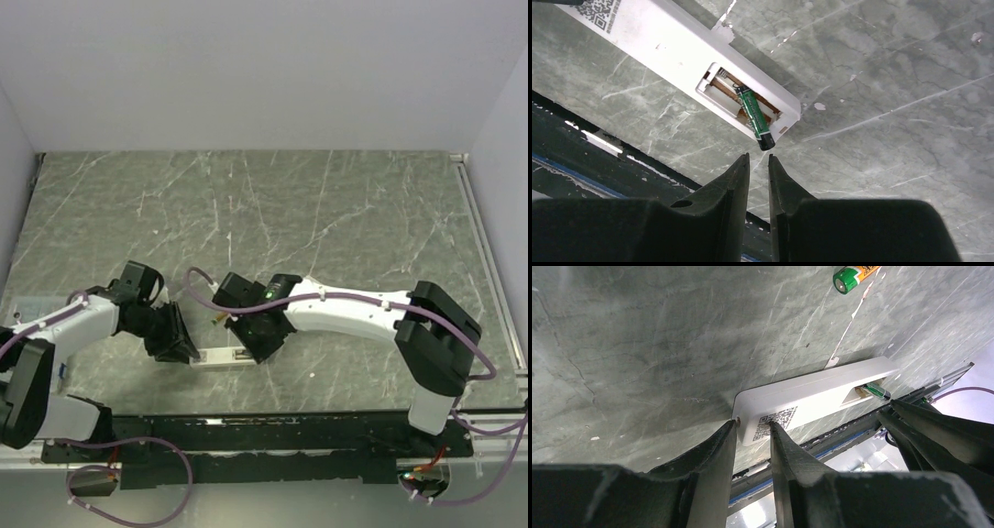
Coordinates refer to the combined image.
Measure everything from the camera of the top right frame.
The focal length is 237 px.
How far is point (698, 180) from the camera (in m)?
0.222
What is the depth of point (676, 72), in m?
0.136
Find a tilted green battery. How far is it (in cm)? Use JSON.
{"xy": [754, 117], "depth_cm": 14.3}
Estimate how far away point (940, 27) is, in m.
0.131
